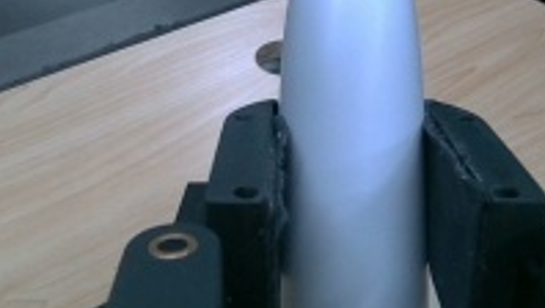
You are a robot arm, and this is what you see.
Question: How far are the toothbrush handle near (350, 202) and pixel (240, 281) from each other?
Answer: 2.4 centimeters.

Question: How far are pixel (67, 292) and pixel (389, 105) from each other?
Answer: 26.8 centimeters.

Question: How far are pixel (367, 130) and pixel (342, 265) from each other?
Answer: 2.1 centimeters.

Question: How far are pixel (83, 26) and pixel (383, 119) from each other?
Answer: 155.6 centimeters.

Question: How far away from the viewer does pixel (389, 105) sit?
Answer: 9.4 centimeters.

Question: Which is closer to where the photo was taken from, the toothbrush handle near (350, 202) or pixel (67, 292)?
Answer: The toothbrush handle near (350, 202).

